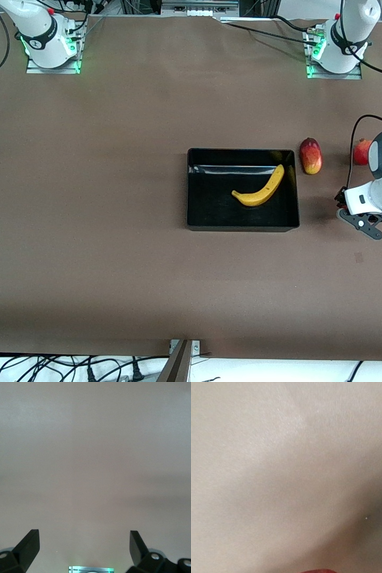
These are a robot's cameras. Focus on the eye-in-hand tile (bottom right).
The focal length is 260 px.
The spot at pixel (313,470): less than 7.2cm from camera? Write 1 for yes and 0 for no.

0

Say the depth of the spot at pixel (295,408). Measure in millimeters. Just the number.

174

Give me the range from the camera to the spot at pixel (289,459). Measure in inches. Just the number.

7.0

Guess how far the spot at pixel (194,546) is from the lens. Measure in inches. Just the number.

7.5

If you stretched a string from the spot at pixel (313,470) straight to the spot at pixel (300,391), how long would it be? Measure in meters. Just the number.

0.051

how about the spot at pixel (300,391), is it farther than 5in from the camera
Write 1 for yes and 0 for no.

1

